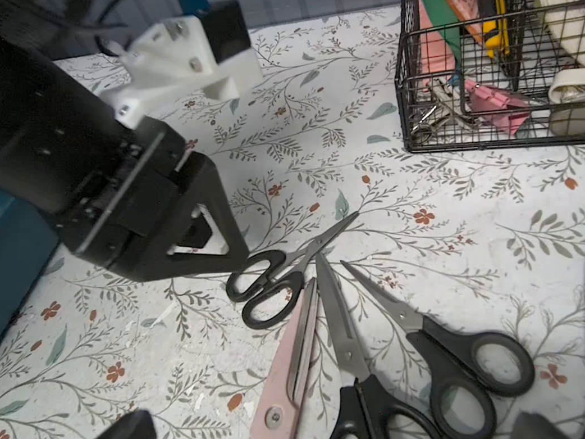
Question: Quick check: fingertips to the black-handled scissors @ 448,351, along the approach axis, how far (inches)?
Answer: Around 4.3 inches to go.

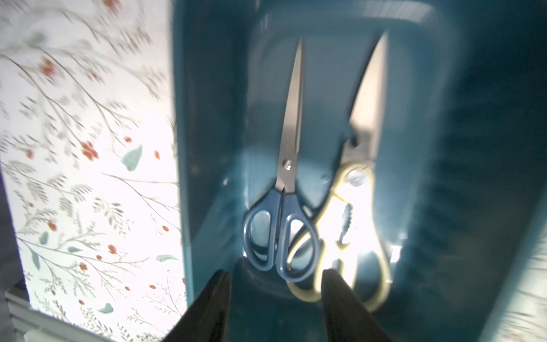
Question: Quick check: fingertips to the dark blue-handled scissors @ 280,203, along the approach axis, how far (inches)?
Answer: Around 2.5 inches to go.

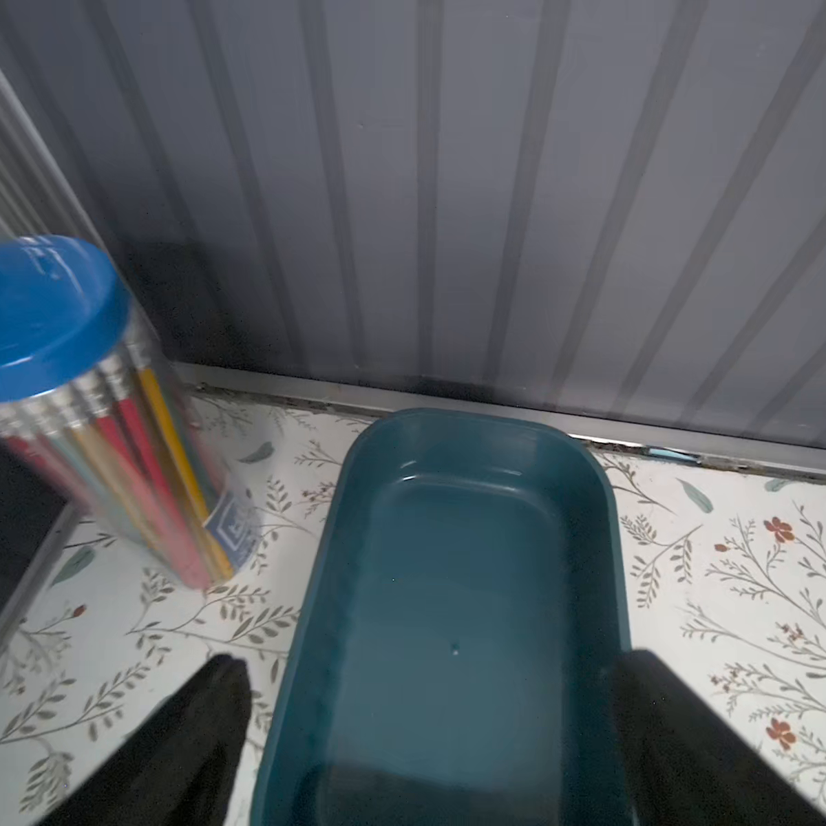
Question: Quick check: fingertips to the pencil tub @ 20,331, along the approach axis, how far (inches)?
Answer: Around 3.3 inches to go.

